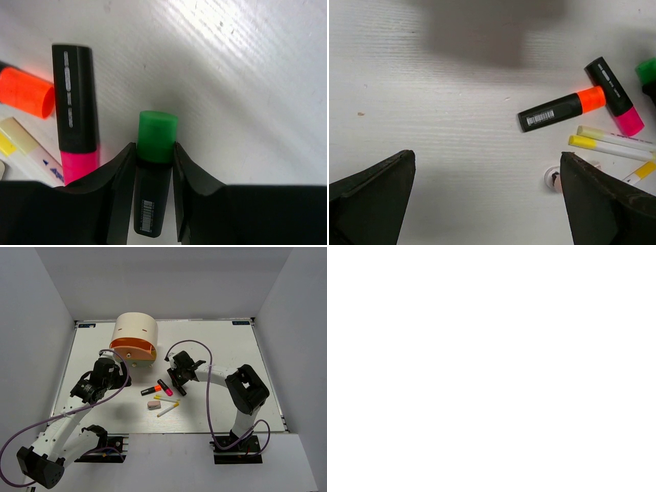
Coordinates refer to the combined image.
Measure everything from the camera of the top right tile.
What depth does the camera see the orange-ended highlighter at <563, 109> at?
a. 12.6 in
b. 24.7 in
a
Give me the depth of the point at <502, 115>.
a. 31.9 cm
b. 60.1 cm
a
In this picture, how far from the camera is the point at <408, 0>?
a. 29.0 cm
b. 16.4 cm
a
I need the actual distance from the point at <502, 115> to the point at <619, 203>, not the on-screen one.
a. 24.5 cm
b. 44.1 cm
a
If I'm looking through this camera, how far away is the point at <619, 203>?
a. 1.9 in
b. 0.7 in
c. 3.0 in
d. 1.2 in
c
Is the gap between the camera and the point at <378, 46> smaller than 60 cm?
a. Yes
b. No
a
